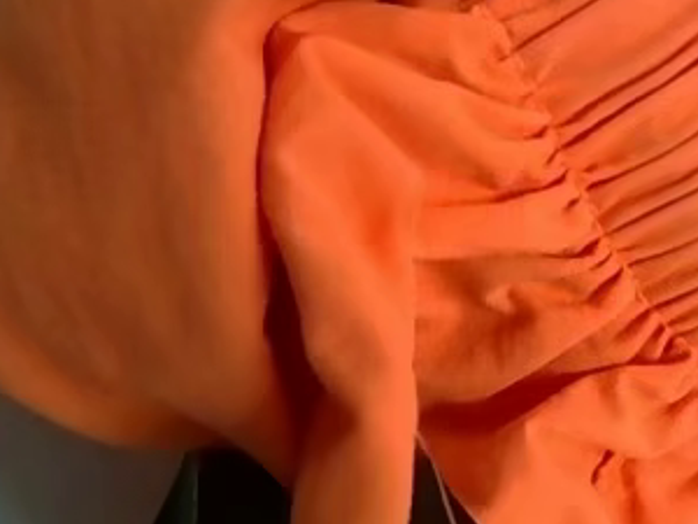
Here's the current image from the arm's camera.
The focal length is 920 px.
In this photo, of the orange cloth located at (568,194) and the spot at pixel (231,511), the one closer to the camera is the spot at pixel (231,511).
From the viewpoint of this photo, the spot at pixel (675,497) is 10.7 cm away.
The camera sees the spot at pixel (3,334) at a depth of 6.9 cm.
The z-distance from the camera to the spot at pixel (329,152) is 6.8 cm.
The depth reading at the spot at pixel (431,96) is 8.2 cm.
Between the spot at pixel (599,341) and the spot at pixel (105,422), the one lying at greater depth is the spot at pixel (599,341).
